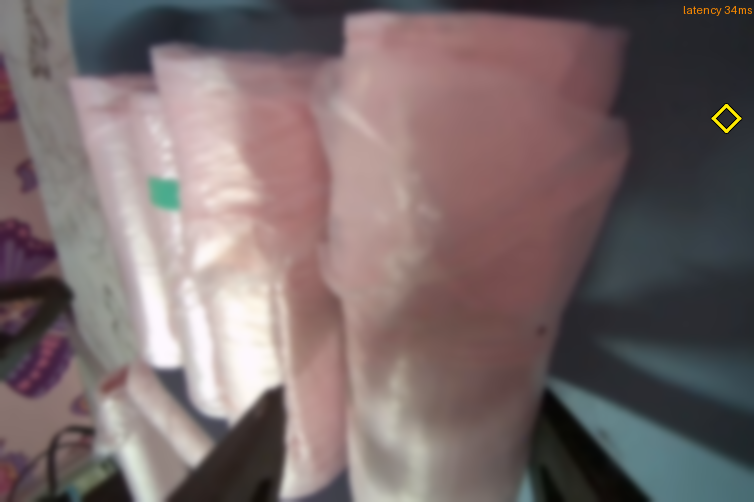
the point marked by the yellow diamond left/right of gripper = right
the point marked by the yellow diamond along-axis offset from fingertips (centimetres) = 0.7
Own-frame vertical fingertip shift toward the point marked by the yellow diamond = up
